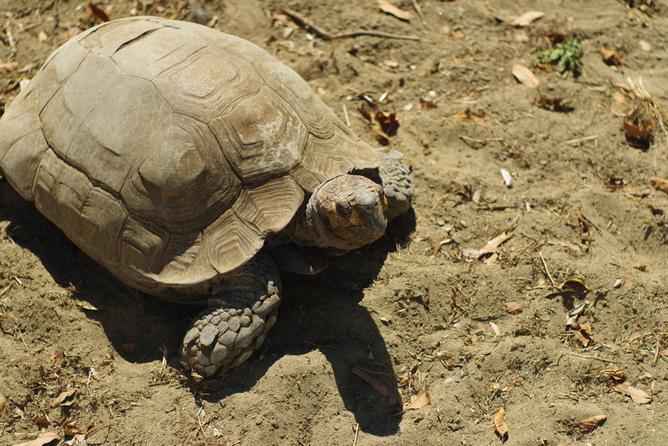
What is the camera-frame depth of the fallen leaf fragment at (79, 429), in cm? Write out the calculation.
Opposite edges: (63, 424), (90, 425)
Real size parallel to the image plane: about 15.9 cm
Size in the image = sqrt((90 - 63)^2 + (425 - 424)^2) = 27 px
Focal length: about 500 px
Distance = focal length * real size / size in the image = 500 * 15.9 / 27 = 294.4 cm
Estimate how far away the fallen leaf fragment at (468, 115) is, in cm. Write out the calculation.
Opposite edges: (453, 114), (488, 118)
Real size parallel to the image plane: about 33.4 cm
Size in the image = sqrt((488 - 453)^2 + (118 - 114)^2) = 35 px
Distance = focal length * real size / size in the image = 500 * 33.4 / 35 = 477.1 cm
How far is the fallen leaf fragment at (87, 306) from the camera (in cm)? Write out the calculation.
Opposite edges: (78, 302), (97, 310)
Real size parallel to the image plane: about 13.6 cm
Size in the image = sqrt((97 - 78)^2 + (310 - 302)^2) = 21 px
Distance = focal length * real size / size in the image = 500 * 13.6 / 21 = 323.8 cm
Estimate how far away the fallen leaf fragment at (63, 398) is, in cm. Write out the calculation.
Opposite edges: (52, 407), (72, 389)
Real size parallel to the image plane: about 16.1 cm
Size in the image = sqrt((72 - 52)^2 + (407 - 389)^2) = 27 px
Distance = focal length * real size / size in the image = 500 * 16.1 / 27 = 298.1 cm
